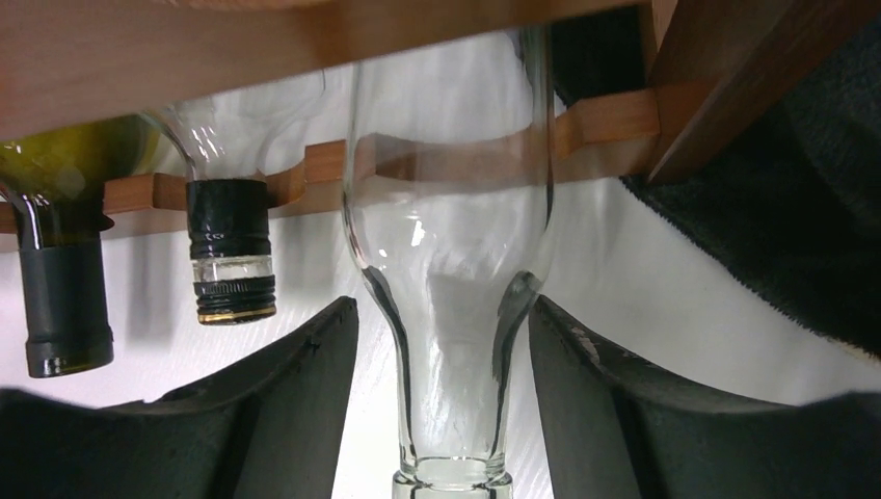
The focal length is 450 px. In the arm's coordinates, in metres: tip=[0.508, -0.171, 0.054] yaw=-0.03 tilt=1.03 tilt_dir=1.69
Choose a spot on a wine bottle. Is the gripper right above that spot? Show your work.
Wine bottle: at (59, 163)
Where the gripper would land: (442, 307)
Error right in the image ≈ -0.166 m
Error up in the image ≈ 0.062 m
Image right, in the arm's axes = (cos(yaw), sin(yaw)) = (cos(-0.03), sin(-0.03)) = (1.000, -0.030)
Image up, in the arm's axes = (-sin(yaw), cos(yaw)) = (0.030, 1.000)
Move = error right × image right + error up × image up = -0.166 × (1.000, -0.030) + 0.062 × (0.030, 1.000) = (-0.164, 0.067) m
Goal = tip + move = (0.508, -0.171) + (-0.164, 0.067) = (0.344, -0.104) m
Distance to move = √((-0.164)² + 0.067²) = 0.177 m
Lined up (within 0.02 m)? 0.177 ≥ 0.02, so no
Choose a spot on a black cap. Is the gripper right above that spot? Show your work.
Black cap: at (69, 345)
Where the gripper would land: (442, 307)
Error right in the image ≈ -0.166 m
Error up in the image ≈ -0.015 m
Image right, in the arm's axes = (cos(yaw), sin(yaw)) = (cos(-0.03), sin(-0.03)) = (1.000, -0.030)
Image up, in the arm's axes = (-sin(yaw), cos(yaw)) = (0.030, 1.000)
Move = error right × image right + error up × image up = -0.166 × (1.000, -0.030) + (-0.015) × (0.030, 1.000) = (-0.166, -0.010) m
Goal = tip + move = (0.508, -0.171) + (-0.166, -0.010) = (0.342, -0.181) m
Distance to move = √((-0.166)² + (-0.010)²) = 0.166 m
Lined up (within 0.02 m)? 0.166 ≥ 0.02, so no
